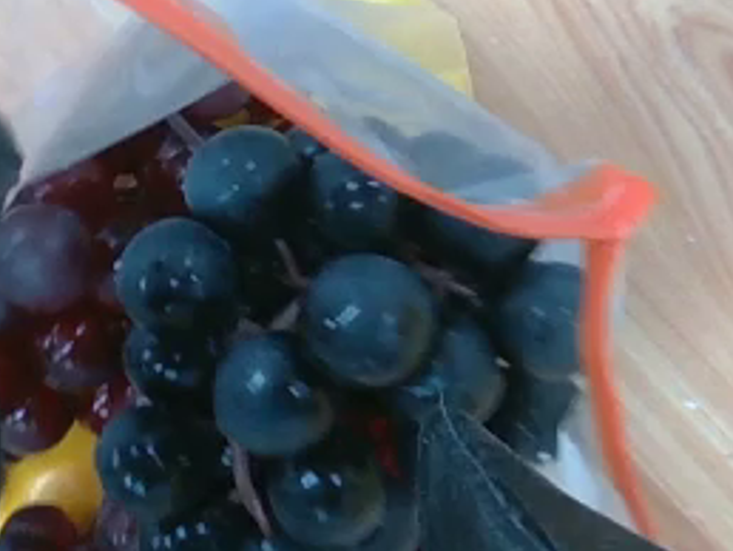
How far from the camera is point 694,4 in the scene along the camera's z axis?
1.169 ft

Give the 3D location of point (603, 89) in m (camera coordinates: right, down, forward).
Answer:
(0.072, -0.057, 0.351)

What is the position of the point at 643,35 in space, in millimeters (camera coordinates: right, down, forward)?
(85, -75, 355)

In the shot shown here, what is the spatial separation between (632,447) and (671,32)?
0.13 meters

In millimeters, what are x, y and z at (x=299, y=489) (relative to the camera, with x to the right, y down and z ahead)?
(-11, 35, 180)

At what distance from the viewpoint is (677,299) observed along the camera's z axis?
331 mm

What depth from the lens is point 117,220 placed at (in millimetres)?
204

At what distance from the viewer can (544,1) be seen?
0.36 m

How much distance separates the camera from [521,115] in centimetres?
35.0

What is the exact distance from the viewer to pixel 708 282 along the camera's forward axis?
1.089 ft

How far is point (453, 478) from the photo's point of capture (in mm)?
127

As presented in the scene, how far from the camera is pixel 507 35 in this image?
1.176 feet

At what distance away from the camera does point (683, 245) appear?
335 mm
